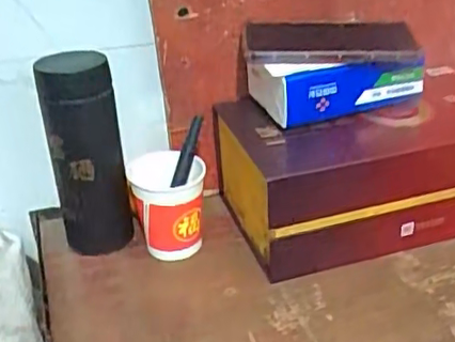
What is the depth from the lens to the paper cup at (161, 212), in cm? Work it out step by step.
Edges: (166, 150), (166, 261)
Physical size parallel to the image plane ≈ 10.6 cm
Size in the image = 261 − 150 = 111 px
Focal length ≈ 640 px
Distance from the camera = focal length × physical size ÷ size in the image = 640 × 10.6 ÷ 111 = 61.1 cm
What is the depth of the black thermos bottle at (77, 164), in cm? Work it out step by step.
Edges: (67, 51), (107, 253)
Physical size parallel to the image plane ≈ 19.1 cm
Size in the image = √((107 − 67)² + (253 − 51)²) = 206 px
Distance from the camera = focal length × physical size ÷ size in the image = 640 × 19.1 ÷ 206 = 59.3 cm
